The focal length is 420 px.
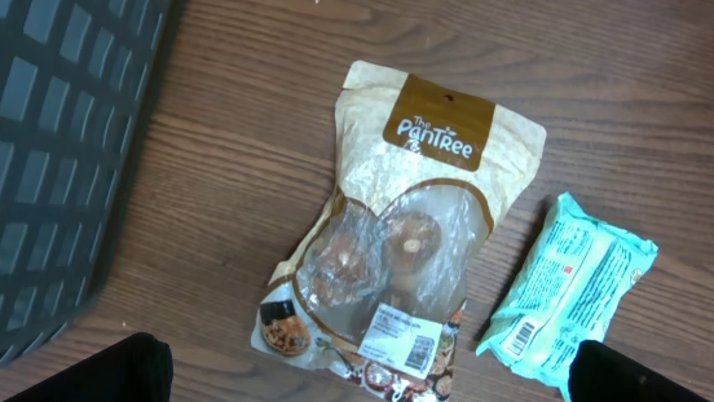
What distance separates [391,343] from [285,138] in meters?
0.17

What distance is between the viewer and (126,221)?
32.2 cm

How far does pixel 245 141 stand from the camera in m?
0.32

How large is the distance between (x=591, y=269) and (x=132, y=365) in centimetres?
28.2

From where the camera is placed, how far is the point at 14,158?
0.615 ft

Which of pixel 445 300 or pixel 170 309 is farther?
pixel 170 309

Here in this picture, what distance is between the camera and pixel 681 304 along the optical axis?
301 mm

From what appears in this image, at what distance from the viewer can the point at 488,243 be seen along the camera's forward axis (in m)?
0.31

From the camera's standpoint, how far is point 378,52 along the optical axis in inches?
12.78

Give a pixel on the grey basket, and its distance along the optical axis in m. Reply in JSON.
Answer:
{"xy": [29, 131], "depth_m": 0.192}

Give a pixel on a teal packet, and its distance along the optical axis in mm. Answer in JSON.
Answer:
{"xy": [572, 299], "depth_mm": 281}

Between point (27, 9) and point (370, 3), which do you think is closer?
point (27, 9)

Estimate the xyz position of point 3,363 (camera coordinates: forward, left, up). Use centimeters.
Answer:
(22.1, 18.6, -8.6)

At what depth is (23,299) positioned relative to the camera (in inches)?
8.59

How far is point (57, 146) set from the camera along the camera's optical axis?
0.21 meters

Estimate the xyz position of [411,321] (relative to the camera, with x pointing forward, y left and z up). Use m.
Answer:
(0.273, -0.036, -0.079)

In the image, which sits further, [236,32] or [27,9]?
[236,32]

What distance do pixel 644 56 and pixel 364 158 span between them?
23.3cm

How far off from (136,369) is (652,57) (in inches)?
15.13

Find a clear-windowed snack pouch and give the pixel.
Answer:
[402,235]
